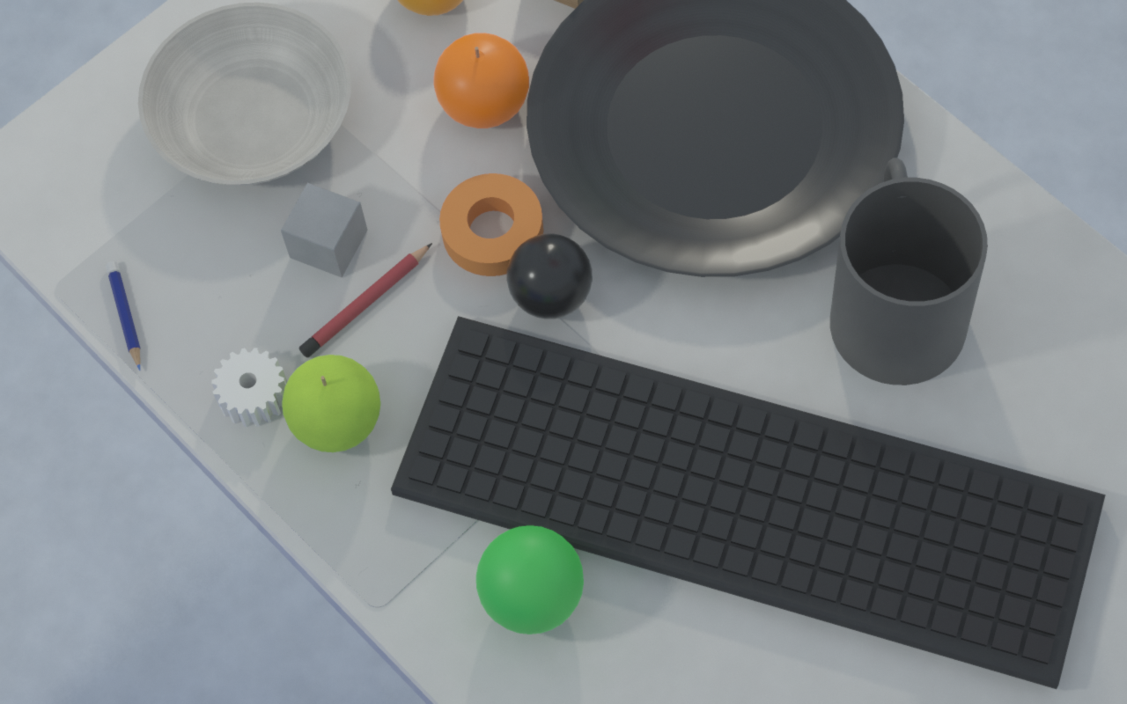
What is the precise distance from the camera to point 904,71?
262.5 centimetres

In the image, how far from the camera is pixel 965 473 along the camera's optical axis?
1432 millimetres

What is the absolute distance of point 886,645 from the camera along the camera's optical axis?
4.608 feet

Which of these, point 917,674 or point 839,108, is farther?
point 839,108

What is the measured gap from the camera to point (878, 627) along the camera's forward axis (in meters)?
1.394

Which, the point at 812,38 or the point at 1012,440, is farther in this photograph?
the point at 812,38

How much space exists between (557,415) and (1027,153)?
1255mm

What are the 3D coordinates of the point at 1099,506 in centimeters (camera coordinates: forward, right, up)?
(142.1, 33.6, -9.7)

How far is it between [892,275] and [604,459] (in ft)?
0.774

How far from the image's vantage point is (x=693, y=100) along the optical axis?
1579 mm

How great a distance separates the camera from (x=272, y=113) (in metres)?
1.590

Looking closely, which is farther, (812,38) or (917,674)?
(812,38)

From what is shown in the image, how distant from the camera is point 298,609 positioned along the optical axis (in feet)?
7.788

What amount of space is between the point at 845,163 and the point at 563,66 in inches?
8.18

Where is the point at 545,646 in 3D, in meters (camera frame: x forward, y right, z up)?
(1.415, -0.011, -0.184)

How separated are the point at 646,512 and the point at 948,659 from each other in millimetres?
208

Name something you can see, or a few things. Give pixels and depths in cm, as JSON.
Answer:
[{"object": "mug", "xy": [910, 263], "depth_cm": 151.1}]

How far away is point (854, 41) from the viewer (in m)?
1.576
